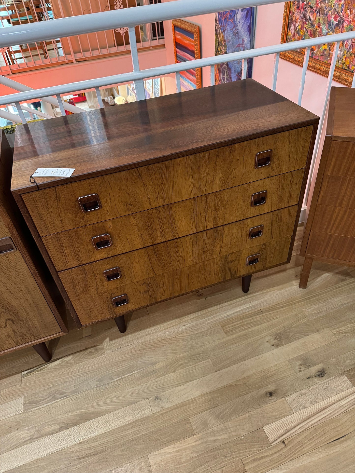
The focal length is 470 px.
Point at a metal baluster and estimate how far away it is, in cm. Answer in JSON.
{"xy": [322, 117], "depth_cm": 182.2}
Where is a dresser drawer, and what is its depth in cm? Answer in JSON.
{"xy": [167, 181], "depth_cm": 128.9}
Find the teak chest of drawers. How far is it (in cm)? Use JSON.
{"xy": [165, 195], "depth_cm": 131.5}
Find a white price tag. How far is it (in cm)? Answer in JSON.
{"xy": [53, 172], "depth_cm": 119.1}
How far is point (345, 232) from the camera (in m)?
1.555
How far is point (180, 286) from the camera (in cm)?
156.5
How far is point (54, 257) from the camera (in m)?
1.311
